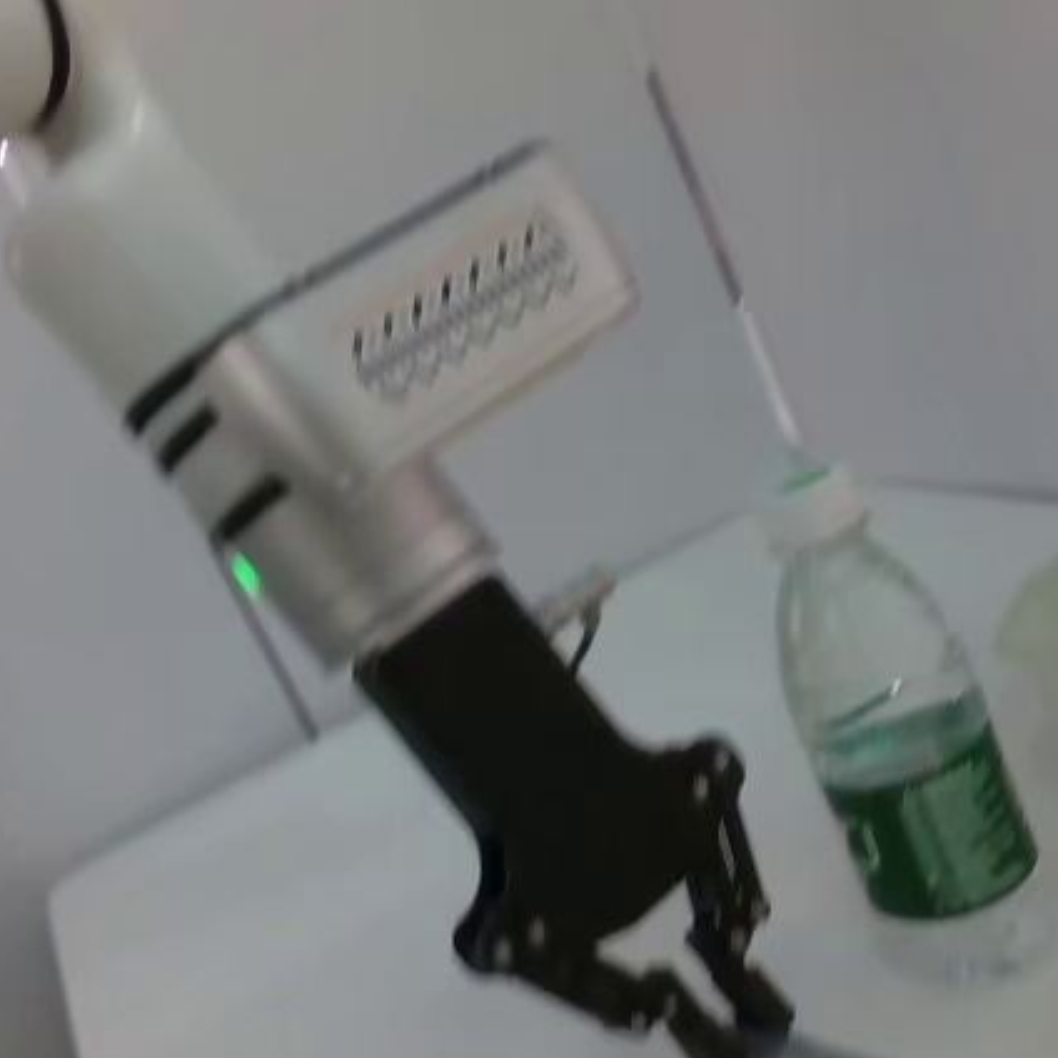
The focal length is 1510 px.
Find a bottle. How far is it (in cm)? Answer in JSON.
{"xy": [879, 684], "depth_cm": 46.3}
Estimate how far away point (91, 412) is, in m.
0.909
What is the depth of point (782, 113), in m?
0.920
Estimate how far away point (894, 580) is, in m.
0.468
